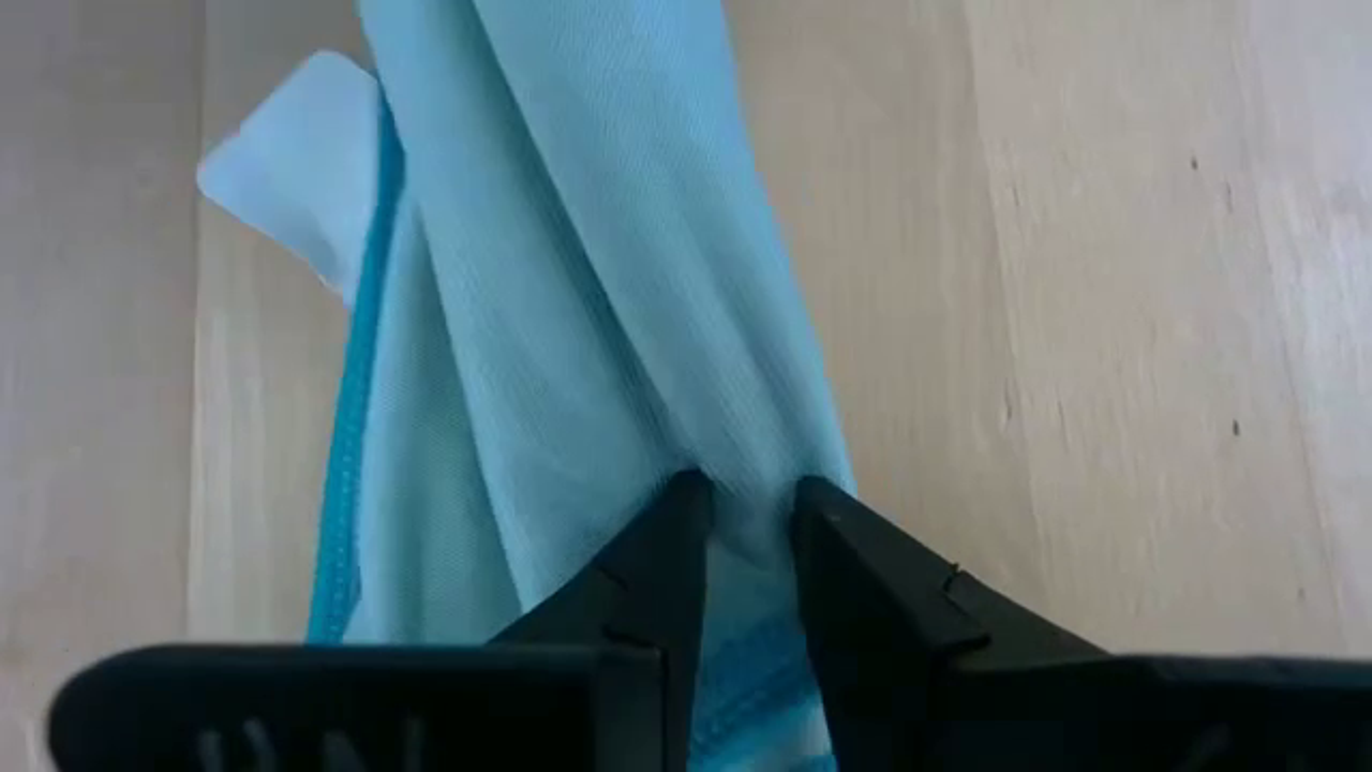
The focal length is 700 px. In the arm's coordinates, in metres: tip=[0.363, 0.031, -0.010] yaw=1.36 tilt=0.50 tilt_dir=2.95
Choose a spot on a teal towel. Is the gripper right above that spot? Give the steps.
Teal towel: pixel (740, 440)
Going straight down, the gripper lands at: (756, 514)
Error right in the picture ≈ -0.003 m
Error up in the picture ≈ 0.012 m
Picture right, in the arm's axes = (cos(yaw), sin(yaw)) = (cos(1.36), sin(1.36)) = (0.209, 0.978)
Picture up, in the arm's axes = (-sin(yaw), cos(yaw)) = (-0.978, 0.209)
Move = error right × picture right + error up × picture up = -0.003 × (0.209, 0.978) + 0.012 × (-0.978, 0.209) = (-0.012, 0.000) m
New position = tip + move = (0.363, 0.031) + (-0.012, 0.000) = (0.351, 0.031) m
Length of the move = √((-0.012)² + 0.000²) = 0.012 m
Lined up (within 0.02 m)? 0.012 < 0.02, so yes
